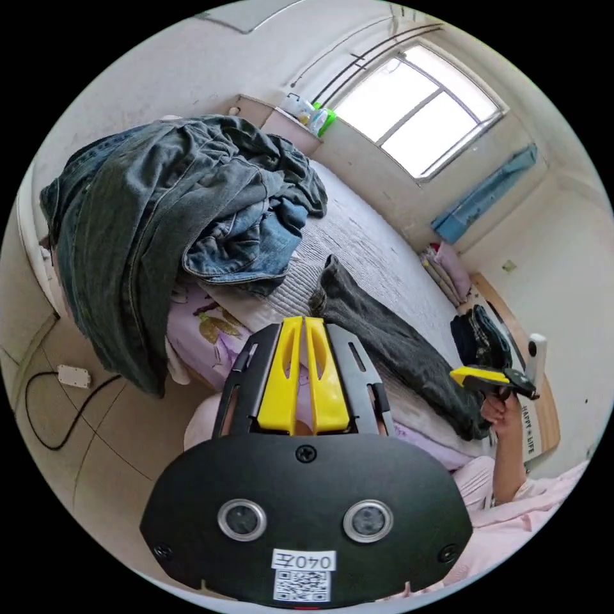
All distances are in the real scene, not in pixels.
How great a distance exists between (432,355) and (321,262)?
41.6cm

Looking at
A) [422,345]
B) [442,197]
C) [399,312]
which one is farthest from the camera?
[442,197]

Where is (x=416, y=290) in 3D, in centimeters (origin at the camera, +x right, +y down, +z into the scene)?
(59.3, -13.0, 90.5)

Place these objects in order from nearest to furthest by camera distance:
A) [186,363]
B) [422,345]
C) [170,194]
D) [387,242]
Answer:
1. [170,194]
2. [186,363]
3. [422,345]
4. [387,242]

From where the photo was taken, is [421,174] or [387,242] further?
[421,174]

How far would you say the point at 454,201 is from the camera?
1.486 meters

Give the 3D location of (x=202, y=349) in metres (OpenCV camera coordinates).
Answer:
(-0.140, 0.047, 0.208)

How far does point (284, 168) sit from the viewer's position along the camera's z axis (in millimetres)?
490

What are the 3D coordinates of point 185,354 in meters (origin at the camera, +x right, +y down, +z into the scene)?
(-0.179, 0.058, 0.219)

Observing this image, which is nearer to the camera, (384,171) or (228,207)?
(228,207)

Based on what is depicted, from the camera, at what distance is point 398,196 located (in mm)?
1735

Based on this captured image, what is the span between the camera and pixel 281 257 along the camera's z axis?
299 millimetres

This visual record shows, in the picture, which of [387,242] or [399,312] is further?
[387,242]

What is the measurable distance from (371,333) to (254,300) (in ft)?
0.712

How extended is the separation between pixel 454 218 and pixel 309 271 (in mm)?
2343

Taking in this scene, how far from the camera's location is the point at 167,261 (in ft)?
0.522

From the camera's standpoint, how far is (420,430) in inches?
12.77

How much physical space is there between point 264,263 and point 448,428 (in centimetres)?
69.2

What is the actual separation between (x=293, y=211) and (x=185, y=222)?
0.317 metres

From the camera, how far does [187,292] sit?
0.216 m

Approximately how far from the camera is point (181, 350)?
21.6cm

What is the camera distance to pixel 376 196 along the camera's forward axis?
5.995ft

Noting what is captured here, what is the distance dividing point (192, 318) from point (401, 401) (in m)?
0.414
